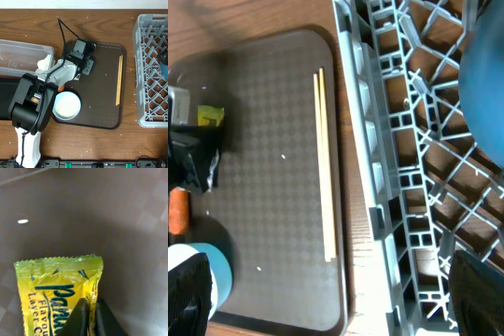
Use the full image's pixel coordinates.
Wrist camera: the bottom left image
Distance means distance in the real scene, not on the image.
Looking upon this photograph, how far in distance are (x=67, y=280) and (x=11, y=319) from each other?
5.0 centimetres

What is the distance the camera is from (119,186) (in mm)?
104

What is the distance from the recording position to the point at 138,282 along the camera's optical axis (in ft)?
0.319

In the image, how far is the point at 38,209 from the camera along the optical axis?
0.109 meters

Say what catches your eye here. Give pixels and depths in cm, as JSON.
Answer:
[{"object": "yellow wrapper", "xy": [58, 284], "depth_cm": 9.4}]

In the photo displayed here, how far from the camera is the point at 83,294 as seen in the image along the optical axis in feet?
0.300

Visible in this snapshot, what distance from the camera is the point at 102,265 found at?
0.092 metres

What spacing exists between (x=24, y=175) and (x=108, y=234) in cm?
7.5

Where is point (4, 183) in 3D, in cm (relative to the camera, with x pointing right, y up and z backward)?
(-5.8, 5.0, -11.3)

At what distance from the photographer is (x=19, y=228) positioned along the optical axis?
0.358ft

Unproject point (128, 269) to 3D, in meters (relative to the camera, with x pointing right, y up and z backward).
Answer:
(0.029, -0.012, -0.099)

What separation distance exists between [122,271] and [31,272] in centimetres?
5.9

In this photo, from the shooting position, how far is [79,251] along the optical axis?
0.103m

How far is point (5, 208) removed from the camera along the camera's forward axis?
0.365ft

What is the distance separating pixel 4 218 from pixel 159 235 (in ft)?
0.356
